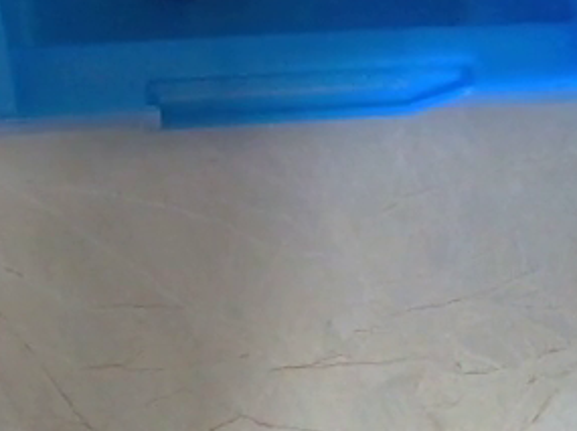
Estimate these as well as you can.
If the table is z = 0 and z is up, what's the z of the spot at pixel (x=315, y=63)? About 5.6 centimeters.
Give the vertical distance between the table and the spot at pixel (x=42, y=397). About 0.0 centimeters.
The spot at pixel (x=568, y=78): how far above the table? About 5.7 centimeters.
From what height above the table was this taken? About 22.4 centimeters.
